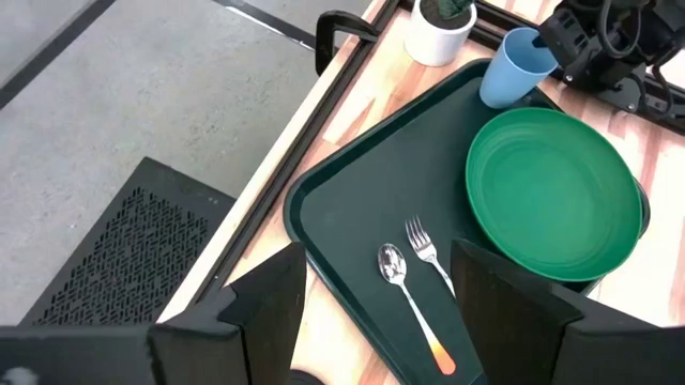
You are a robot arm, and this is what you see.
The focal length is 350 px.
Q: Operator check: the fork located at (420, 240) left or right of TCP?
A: That's right.
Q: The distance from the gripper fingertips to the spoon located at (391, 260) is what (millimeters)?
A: Something like 335 mm.
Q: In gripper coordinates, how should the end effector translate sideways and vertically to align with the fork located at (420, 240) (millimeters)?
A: The gripper should go 88 mm to the right and 158 mm down.
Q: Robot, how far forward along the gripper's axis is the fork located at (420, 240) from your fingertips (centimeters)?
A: Still 32.0 cm.
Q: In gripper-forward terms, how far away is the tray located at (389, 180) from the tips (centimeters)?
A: Looks like 37.2 cm.
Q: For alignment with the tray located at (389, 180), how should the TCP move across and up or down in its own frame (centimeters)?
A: The sideways and vertical offset from the gripper's axis to the tray located at (389, 180) is 4.9 cm to the right and 9.1 cm down.
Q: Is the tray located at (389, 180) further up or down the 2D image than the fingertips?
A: The tray located at (389, 180) is further up in the 2D image.
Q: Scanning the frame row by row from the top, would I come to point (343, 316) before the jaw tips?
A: No.
